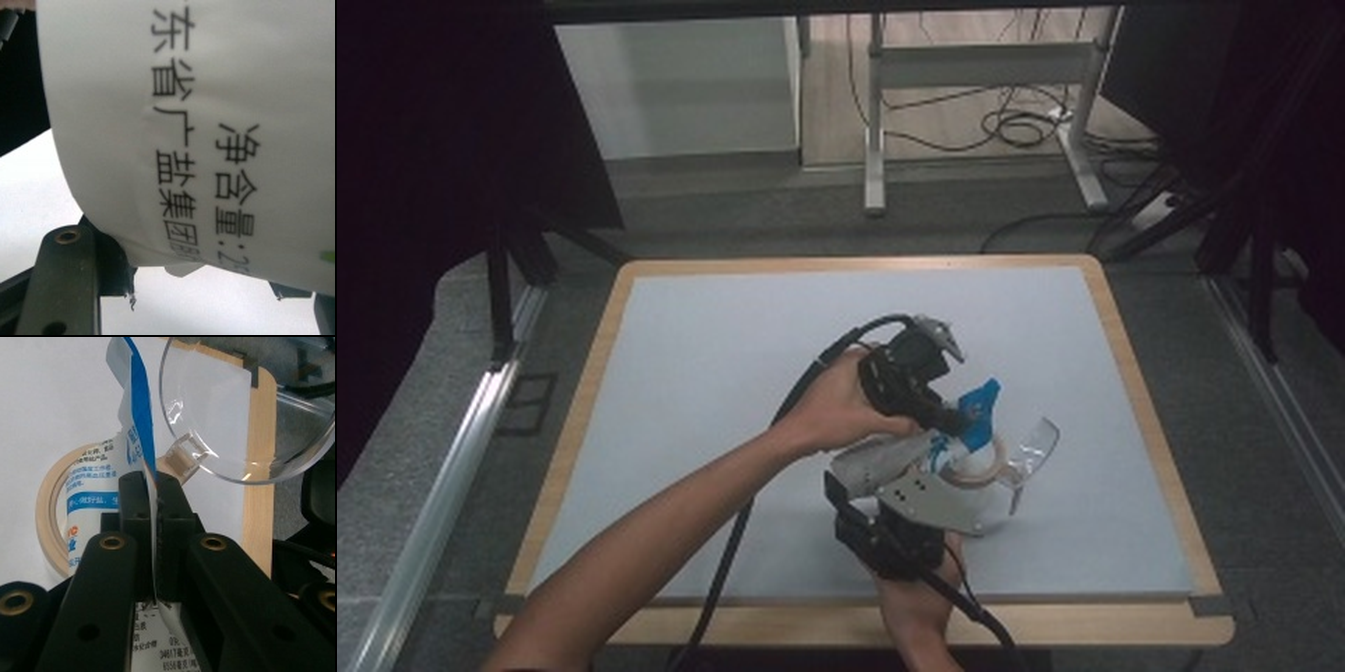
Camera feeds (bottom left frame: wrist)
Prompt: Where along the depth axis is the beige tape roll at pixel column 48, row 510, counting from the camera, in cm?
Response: Roughly 14.1 cm.

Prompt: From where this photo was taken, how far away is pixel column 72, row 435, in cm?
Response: Roughly 25.9 cm.

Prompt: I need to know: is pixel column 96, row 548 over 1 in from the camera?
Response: Yes.

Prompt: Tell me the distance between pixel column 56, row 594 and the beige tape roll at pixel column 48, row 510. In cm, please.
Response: Roughly 8.3 cm.

